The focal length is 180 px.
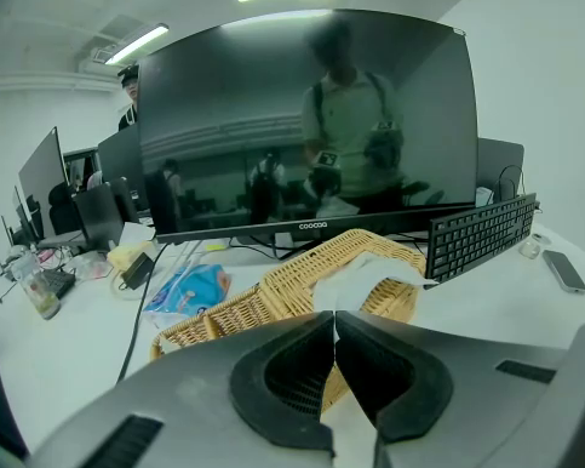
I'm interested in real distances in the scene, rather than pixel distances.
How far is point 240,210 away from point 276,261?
0.16 meters

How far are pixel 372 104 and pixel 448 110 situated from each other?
0.447ft

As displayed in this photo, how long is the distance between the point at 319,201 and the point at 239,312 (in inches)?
7.32

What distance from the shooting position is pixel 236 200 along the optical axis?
0.29 meters

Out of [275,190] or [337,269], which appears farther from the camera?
[275,190]

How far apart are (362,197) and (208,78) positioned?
309 mm

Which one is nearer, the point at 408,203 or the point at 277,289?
the point at 277,289

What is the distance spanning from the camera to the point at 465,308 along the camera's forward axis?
0.644 feet

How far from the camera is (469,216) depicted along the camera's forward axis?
0.21 m

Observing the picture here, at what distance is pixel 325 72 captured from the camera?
0.666 feet

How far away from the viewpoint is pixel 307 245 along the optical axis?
423 millimetres

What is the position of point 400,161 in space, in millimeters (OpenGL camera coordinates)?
(161, 110, -233)

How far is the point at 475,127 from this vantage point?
0.19 meters

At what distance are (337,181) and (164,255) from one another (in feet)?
1.63

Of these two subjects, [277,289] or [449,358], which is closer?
[449,358]

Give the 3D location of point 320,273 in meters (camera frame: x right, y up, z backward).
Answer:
(0.031, -0.046, -0.208)

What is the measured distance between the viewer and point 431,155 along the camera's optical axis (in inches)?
8.66

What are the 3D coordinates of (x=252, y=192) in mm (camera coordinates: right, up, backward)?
(-63, 64, -280)

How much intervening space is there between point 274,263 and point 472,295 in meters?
0.39

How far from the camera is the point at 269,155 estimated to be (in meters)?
0.26

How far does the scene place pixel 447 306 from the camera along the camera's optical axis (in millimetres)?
213
